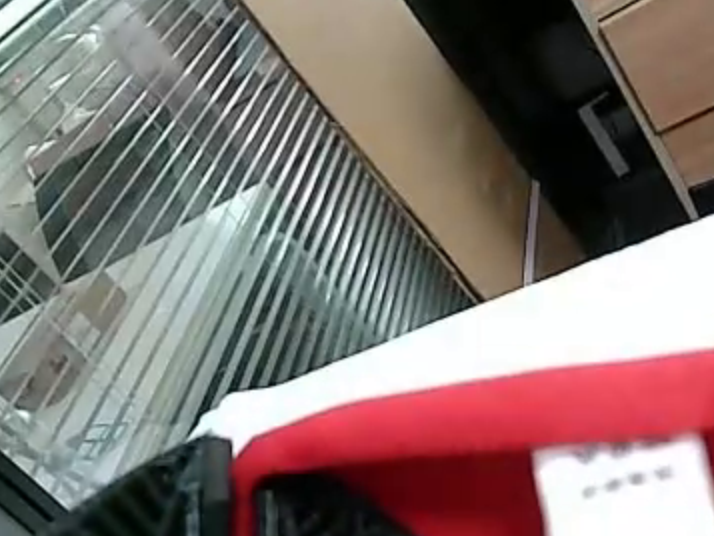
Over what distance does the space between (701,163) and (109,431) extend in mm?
1253

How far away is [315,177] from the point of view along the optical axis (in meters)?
1.398

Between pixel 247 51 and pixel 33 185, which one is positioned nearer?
pixel 33 185

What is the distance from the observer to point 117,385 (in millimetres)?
952

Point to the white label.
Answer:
(635,513)

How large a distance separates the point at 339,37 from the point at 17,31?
1.994 ft

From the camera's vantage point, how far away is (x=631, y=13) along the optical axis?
162.4cm

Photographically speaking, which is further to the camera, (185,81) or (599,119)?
(599,119)

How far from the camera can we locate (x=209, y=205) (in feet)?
3.860

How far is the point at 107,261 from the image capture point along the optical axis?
39.46 inches

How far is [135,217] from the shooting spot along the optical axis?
3.483ft

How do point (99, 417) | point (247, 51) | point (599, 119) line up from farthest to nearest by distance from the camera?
point (599, 119) > point (247, 51) > point (99, 417)

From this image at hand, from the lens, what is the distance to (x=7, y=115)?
951mm

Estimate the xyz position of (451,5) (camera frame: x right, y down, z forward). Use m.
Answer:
(0.203, -0.576, 2.057)

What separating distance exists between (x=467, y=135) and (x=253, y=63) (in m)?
0.540

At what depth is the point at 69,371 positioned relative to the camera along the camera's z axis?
90.7 centimetres

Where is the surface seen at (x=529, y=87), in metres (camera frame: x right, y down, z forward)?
(0.385, -0.408, 2.134)

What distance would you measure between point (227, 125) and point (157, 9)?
0.178 m
